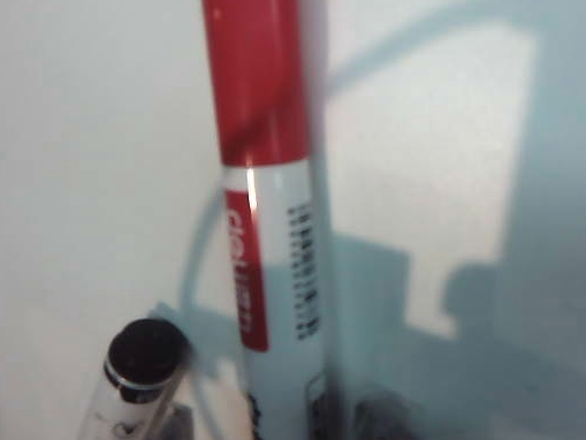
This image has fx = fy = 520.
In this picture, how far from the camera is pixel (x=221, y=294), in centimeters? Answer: 11.2 centimeters
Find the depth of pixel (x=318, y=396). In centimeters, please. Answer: 10.0 centimeters
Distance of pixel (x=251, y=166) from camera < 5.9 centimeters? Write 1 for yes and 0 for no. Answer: 0
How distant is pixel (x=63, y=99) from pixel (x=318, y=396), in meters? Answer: 0.084 meters
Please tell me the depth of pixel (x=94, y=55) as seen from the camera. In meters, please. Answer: 0.111 meters
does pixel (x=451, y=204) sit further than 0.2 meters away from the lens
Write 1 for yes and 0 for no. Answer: 0
